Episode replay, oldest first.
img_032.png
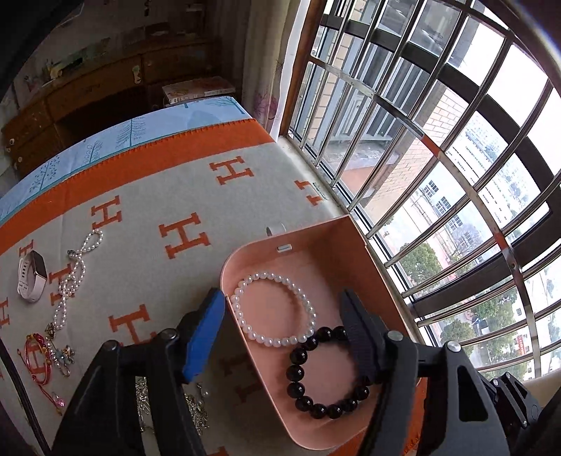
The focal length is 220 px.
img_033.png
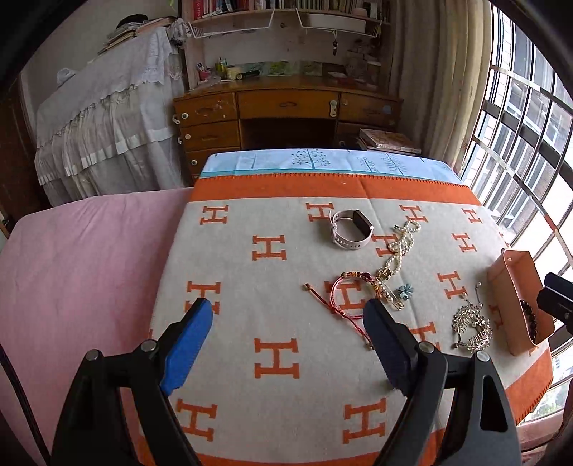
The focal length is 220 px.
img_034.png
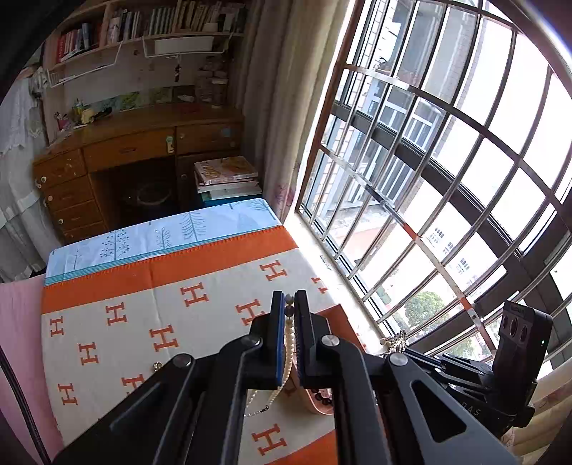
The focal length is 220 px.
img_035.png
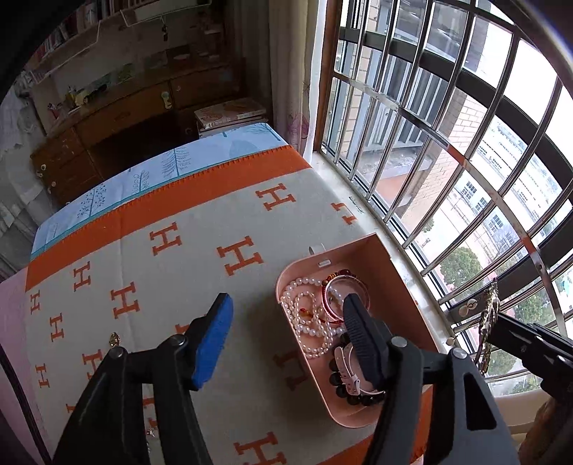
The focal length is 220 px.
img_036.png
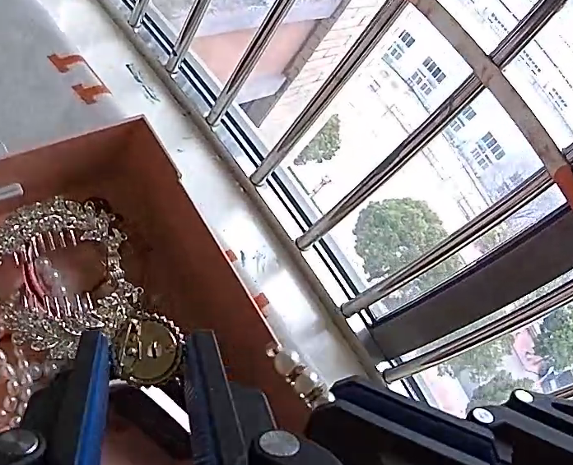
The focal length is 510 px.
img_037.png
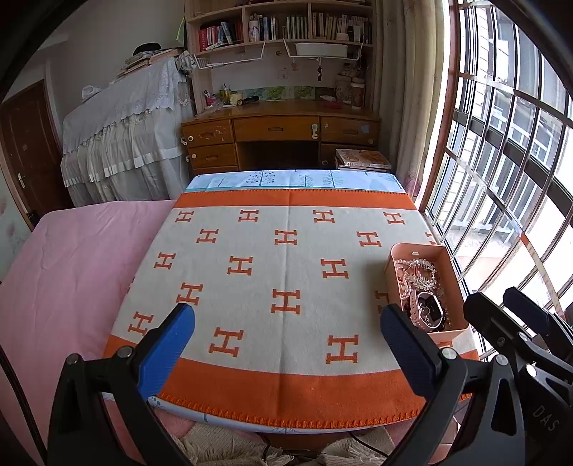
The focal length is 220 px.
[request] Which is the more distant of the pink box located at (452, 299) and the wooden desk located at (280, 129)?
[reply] The wooden desk.
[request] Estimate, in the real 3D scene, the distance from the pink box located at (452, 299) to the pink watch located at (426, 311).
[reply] 0.061m.
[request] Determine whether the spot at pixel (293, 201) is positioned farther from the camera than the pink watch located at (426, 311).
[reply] Yes.
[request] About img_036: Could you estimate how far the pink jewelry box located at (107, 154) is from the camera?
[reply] 0.214m.
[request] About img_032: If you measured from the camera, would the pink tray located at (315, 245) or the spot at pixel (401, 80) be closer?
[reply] The pink tray located at (315, 245).
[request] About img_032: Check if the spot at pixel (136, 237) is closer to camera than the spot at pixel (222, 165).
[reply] Yes.
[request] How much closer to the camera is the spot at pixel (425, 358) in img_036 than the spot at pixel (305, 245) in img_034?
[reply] 0.380m.
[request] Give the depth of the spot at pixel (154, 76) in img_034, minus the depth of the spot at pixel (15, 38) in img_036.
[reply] 0.636m.
